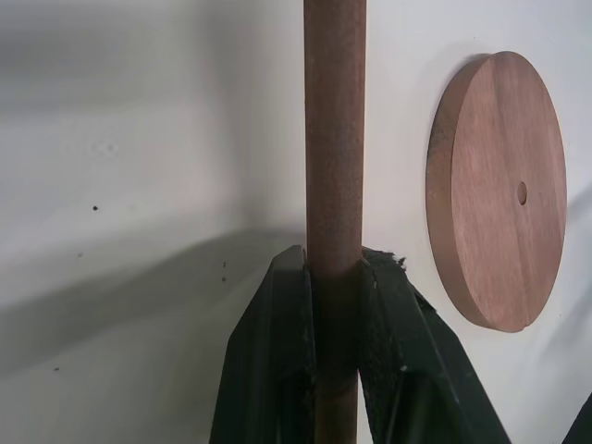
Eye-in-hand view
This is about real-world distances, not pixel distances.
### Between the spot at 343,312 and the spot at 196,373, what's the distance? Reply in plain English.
Straight-line distance, the spot at 343,312 to the spot at 196,373: 4 centimetres.

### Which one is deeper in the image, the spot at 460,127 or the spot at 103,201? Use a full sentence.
Comparing the spot at 460,127 and the spot at 103,201, the more distant object is the spot at 460,127.

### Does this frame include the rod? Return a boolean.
True

